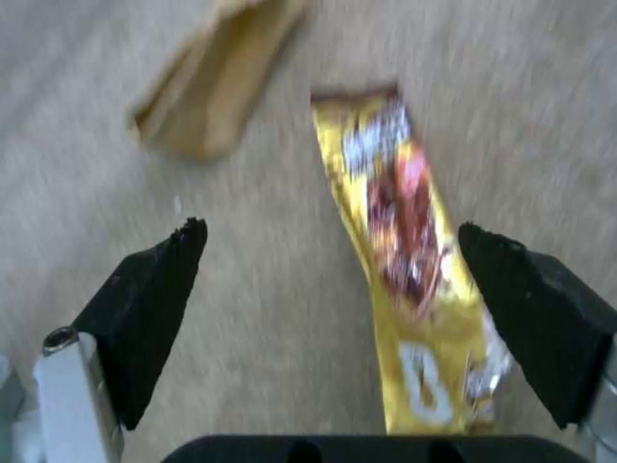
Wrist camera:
Looking at the brown paper bag near (x=211, y=108) and the yellow snack wrapper near (x=405, y=244), the one further back is the brown paper bag.
Between the point at (x=601, y=383) and the point at (x=277, y=333), the more distant from the lens is the point at (x=277, y=333).
The camera sees the point at (x=189, y=414) at a depth of 8.4 in.
From where the picture was taken, the point at (x=89, y=18) is about 15.3 in away.
The depth of the point at (x=491, y=363) is 6.2 in.
Checking the point at (x=236, y=193) against the point at (x=496, y=215), the farther from the camera turns out to be the point at (x=236, y=193).
The actual distance between the brown paper bag near (x=211, y=108) and the yellow snack wrapper near (x=405, y=244) is close to 6.8 in.
